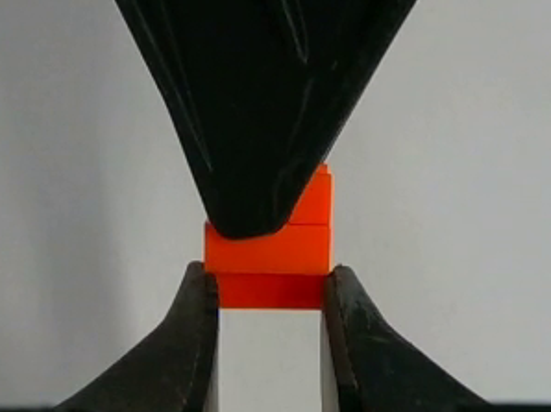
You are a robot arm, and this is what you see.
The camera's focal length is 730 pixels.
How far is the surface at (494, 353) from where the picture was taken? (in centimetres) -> 36.9 cm
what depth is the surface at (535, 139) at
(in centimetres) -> 43.3 cm
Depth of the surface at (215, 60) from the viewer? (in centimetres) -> 11.7 cm
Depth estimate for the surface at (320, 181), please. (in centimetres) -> 13.8 cm
